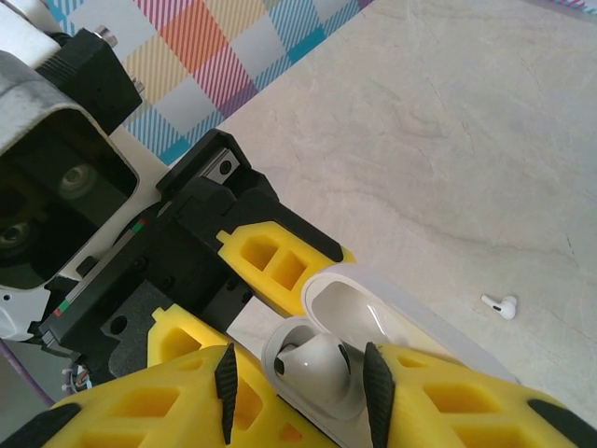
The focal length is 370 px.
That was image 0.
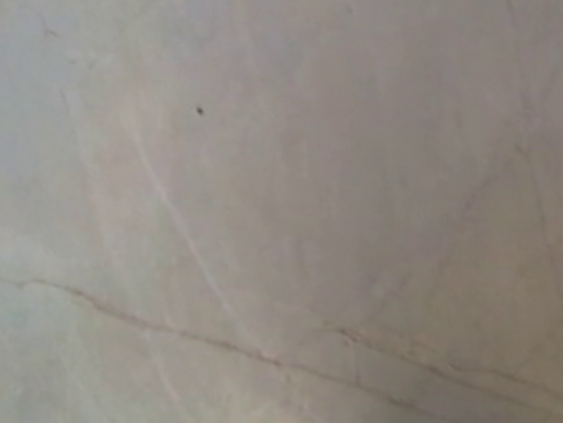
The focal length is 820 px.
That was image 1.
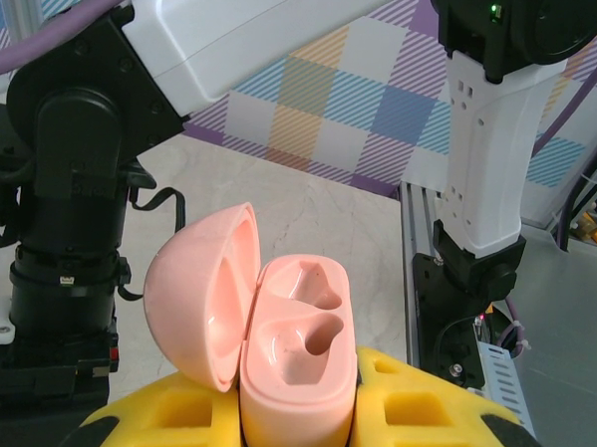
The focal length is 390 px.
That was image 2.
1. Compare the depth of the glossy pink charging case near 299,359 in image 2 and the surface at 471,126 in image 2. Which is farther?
the surface at 471,126 in image 2
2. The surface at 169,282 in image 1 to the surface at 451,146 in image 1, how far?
around 42 mm
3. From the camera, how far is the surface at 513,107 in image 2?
around 264 mm
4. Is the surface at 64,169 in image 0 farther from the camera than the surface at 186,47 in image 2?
no
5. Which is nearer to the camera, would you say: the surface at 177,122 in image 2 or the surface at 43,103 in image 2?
the surface at 43,103 in image 2
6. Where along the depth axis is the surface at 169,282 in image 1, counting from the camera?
around 107 mm
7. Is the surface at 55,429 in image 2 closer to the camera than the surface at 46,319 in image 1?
no
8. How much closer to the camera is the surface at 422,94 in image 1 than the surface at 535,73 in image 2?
162 mm
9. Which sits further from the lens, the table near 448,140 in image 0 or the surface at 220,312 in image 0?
the table near 448,140 in image 0
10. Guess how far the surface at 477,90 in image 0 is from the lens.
around 489 mm
